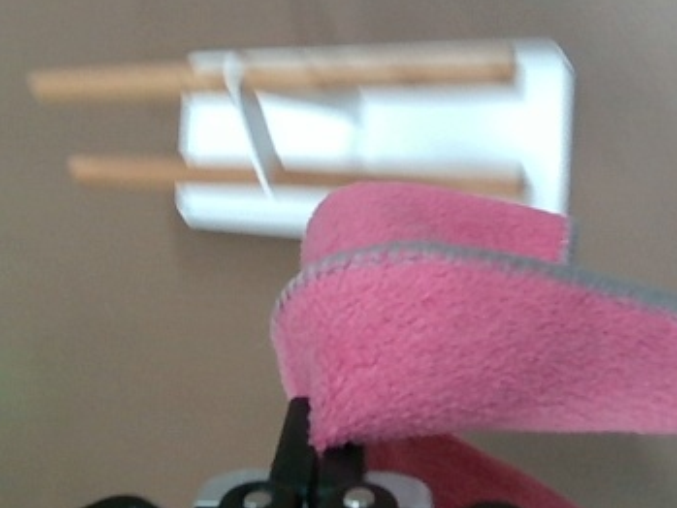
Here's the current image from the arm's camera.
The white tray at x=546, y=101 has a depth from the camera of 15.1 inches.
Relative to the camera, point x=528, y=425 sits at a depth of 6.1 inches.
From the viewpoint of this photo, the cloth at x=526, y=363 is 6.0 inches away.
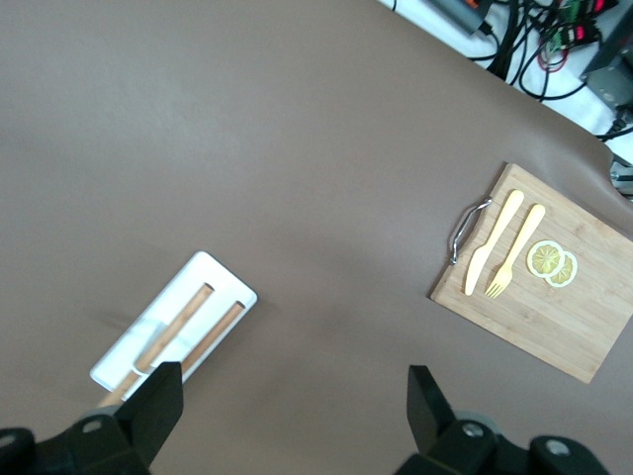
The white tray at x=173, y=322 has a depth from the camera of 16.4 inches.
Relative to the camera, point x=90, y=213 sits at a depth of 20.0 inches.
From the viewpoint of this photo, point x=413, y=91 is 21.4 inches away.
